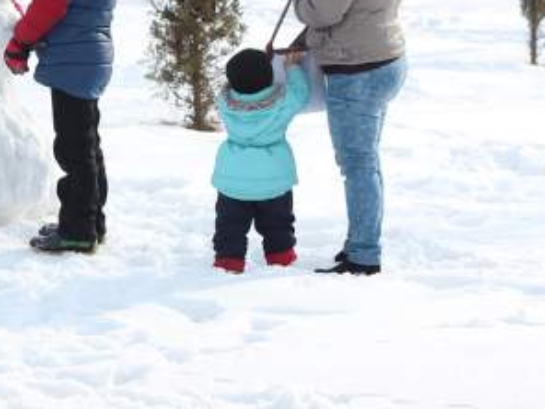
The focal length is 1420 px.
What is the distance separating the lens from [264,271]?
240 inches

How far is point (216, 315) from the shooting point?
5516 millimetres

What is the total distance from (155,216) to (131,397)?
2690 mm

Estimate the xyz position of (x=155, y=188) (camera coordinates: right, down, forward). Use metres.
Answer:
(-0.65, -0.09, 7.87)

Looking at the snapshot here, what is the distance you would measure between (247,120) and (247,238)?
2.07ft

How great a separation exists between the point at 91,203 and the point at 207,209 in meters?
1.29

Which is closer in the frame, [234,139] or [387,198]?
[234,139]

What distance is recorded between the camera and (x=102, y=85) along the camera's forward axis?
6.09 meters

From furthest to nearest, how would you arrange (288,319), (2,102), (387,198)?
(387,198) > (2,102) > (288,319)

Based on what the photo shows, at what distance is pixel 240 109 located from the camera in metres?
5.98

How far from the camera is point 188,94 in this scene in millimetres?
10920

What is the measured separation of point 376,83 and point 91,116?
1251 millimetres

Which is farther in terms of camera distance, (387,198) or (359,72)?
(387,198)

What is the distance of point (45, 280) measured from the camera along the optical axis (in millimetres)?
5829

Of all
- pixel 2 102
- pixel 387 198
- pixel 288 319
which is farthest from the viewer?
pixel 387 198

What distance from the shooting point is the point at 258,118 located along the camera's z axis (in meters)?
5.97

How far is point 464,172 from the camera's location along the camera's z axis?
30.2 ft

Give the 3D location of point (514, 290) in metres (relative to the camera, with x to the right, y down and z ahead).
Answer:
(1.02, 0.36, 6.13)

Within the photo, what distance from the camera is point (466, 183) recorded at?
887cm

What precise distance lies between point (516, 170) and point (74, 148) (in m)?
4.07

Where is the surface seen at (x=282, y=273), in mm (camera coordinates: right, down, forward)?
(41, 292, 6051)

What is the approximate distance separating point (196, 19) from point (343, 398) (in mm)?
6142
